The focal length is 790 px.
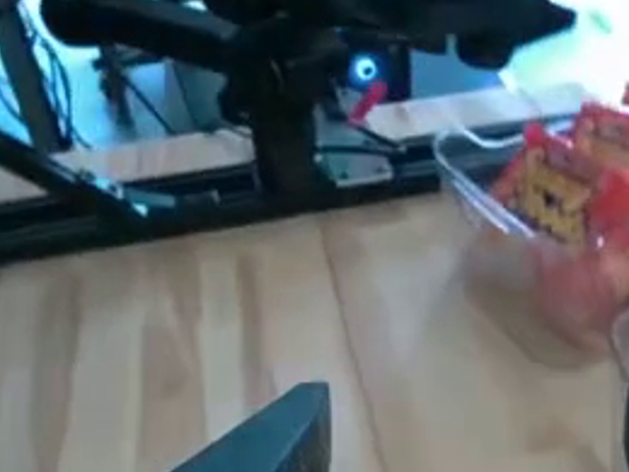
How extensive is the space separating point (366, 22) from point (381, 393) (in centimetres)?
22.3

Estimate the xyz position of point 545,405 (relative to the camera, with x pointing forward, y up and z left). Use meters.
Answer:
(0.461, -0.103, -0.141)

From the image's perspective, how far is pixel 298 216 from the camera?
68.2 cm

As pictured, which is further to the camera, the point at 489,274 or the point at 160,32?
the point at 160,32

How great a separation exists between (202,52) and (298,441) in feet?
1.992

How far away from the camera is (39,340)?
588mm

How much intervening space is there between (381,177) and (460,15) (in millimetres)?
235

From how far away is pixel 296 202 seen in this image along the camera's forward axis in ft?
2.229

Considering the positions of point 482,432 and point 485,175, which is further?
point 485,175

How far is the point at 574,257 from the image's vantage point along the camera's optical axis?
0.511 metres

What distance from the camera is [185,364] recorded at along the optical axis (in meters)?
0.542

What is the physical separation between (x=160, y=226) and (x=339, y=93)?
185 millimetres

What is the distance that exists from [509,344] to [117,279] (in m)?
0.310

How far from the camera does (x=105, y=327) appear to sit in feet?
1.930

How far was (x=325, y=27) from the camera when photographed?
591 mm

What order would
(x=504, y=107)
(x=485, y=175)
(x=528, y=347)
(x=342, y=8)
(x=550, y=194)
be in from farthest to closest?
(x=504, y=107) > (x=485, y=175) > (x=550, y=194) > (x=528, y=347) > (x=342, y=8)

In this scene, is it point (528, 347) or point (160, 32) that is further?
point (160, 32)

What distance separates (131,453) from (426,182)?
34.2 centimetres

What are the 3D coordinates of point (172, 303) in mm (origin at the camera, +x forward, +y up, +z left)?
(603, -51, 103)

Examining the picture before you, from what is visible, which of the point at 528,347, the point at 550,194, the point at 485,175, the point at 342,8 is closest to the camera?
the point at 342,8

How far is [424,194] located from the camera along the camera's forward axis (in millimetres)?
683

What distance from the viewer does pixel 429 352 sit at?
0.516 m

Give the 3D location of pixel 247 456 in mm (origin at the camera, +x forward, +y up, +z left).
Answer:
(81, -23, 7)
